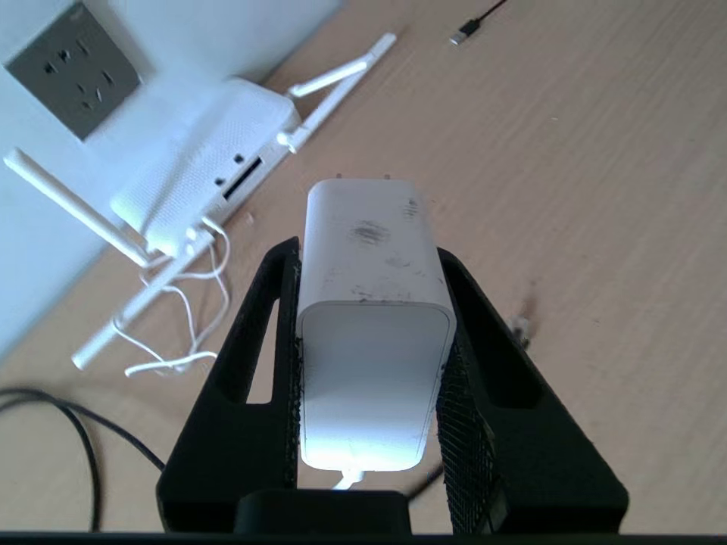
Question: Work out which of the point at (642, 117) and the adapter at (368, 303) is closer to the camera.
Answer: the adapter at (368, 303)

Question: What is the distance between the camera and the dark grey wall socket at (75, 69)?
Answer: approx. 40.7 cm

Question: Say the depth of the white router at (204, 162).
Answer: approx. 47.4 cm

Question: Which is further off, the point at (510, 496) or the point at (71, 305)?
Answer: the point at (71, 305)

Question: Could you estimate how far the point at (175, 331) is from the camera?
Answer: approx. 43.3 cm

